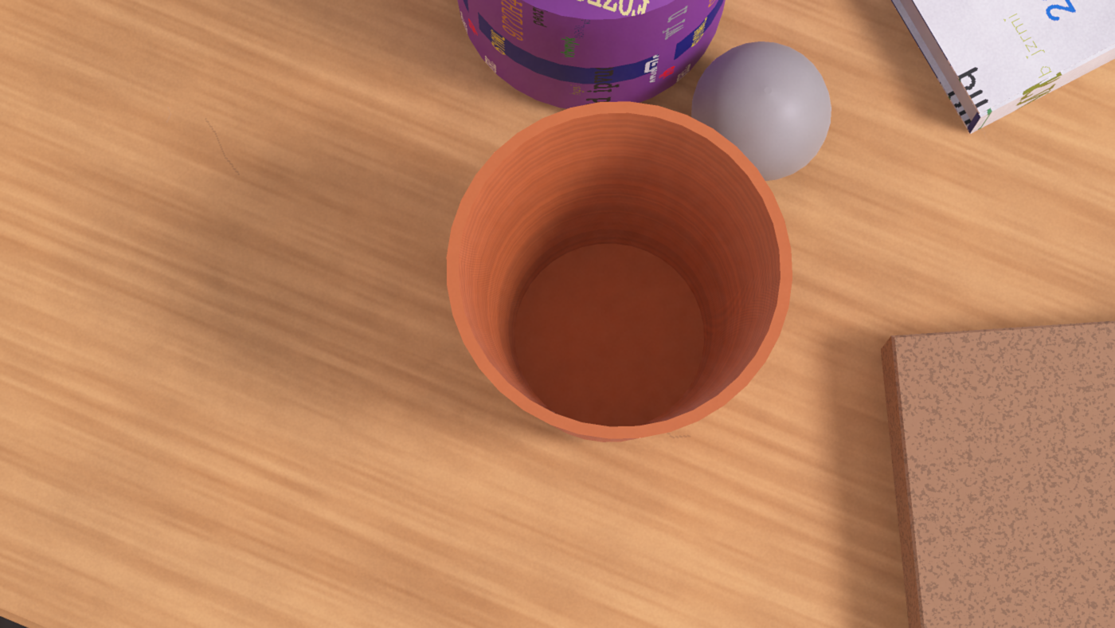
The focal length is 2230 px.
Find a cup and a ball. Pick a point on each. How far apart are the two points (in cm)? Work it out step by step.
Cup: pixel (619, 270), depth ~ 64.4 cm
Ball: pixel (765, 105), depth ~ 61.8 cm
Difference across the image ~ 6.0 cm
Depth difference = 64.4 - 61.8 = 2.6 cm
Total distance = sqrt(difference across the image**2 + depth difference**2) = sqrt(6.0**2 + 2.6**2) = 6.5 cm
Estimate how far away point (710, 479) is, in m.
0.64
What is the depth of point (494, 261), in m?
0.60
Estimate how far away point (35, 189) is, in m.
0.65
